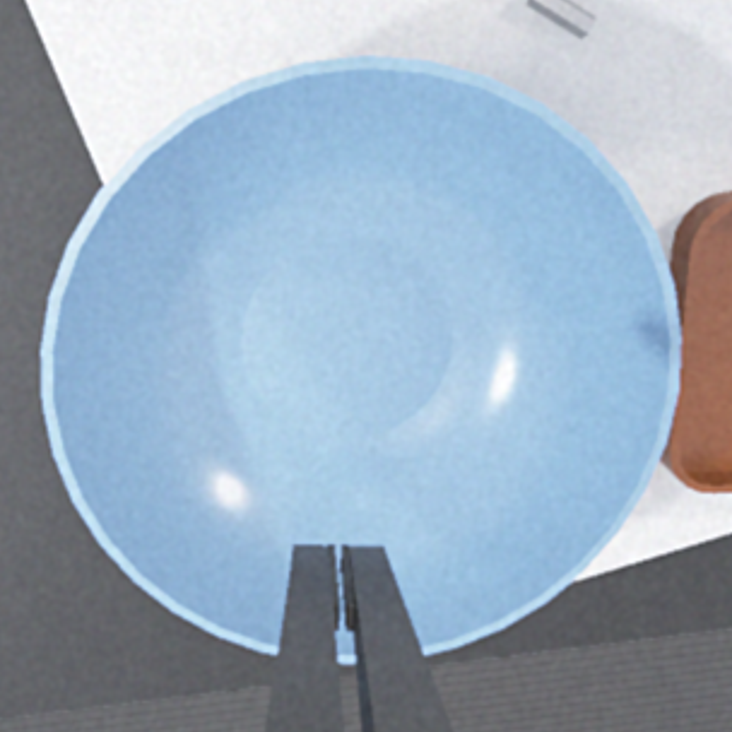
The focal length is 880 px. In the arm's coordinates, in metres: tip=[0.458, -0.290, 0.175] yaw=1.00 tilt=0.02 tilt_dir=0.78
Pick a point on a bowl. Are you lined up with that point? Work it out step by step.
Bowl: at (362, 347)
Going straight down, the gripper lands at: (312, 351)
Offset right in the picture ≈ 0.017 m
Offset up in the picture ≈ 0.001 m
Picture right, in the arm's axes = (cos(yaw), sin(yaw)) = (cos(1.00), sin(1.00)) = (0.540, 0.841)
Picture up, in the arm's axes = (-sin(yaw), cos(yaw)) = (-0.841, 0.540)
Move = offset right × picture right + offset up × picture up = 0.017 × (0.540, 0.841) + 0.001 × (-0.841, 0.540) = (0.008, 0.015) m
New position = tip + move = (0.458, -0.290) + (0.008, 0.015) = (0.466, -0.275) m
Distance to move = √(0.008² + 0.015²) = 0.017 m
Lined up (within 0.02 m)? 0.017 < 0.02, so yes
